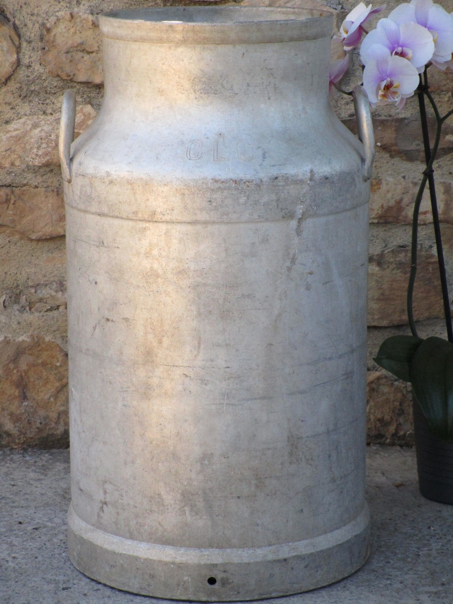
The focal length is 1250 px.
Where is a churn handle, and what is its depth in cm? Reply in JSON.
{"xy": [364, 129], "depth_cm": 140.4}
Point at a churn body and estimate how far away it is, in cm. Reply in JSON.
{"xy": [217, 311], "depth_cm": 135.5}
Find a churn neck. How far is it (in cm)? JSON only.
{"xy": [215, 55], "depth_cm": 133.8}
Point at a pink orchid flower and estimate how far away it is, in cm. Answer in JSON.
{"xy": [400, 42], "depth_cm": 143.8}
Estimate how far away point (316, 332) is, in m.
1.39
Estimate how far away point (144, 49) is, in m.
1.35
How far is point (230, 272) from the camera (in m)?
1.35
